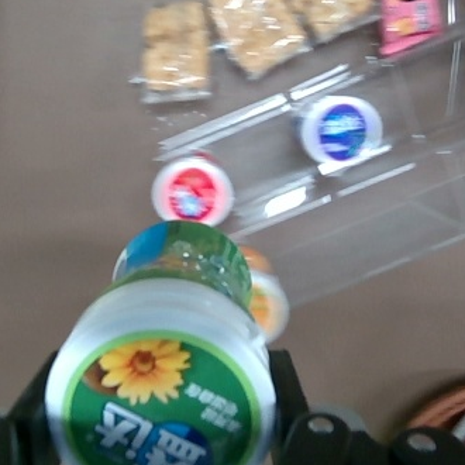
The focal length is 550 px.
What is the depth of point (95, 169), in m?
0.595
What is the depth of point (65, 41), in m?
0.576
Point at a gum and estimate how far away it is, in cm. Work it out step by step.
Pixel: (161, 402)
Edges: (45, 390), (268, 353)
Apparent size = √((268 - 45)² + (390 - 353)²) = 226 px
Real size ≈ 5.2 cm
Distance from the camera = focal length · real size / apparent size = 550 · 5.2 / 226 = 12.7 cm
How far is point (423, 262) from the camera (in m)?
0.612
